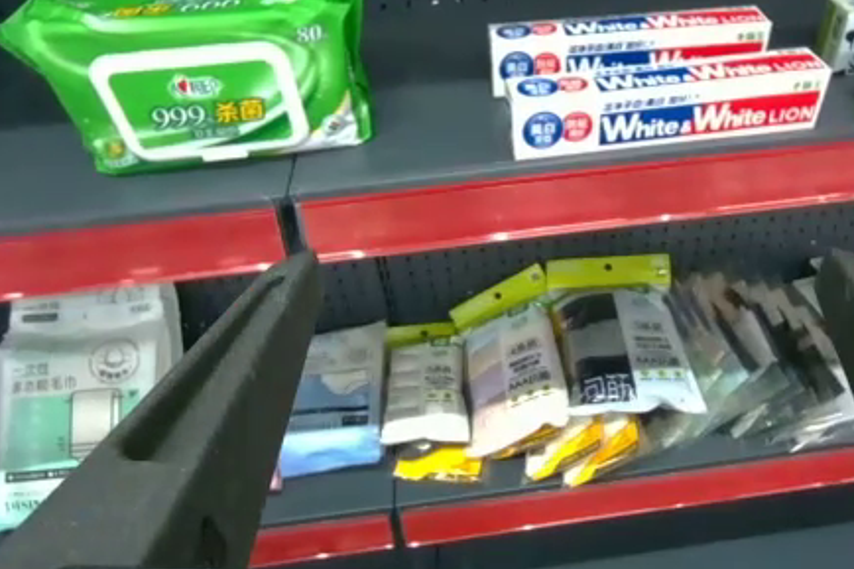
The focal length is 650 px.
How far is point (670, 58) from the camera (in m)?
0.485
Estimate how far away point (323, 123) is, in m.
0.436
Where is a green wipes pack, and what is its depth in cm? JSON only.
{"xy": [205, 71], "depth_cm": 39.3}
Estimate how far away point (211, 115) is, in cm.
41.3
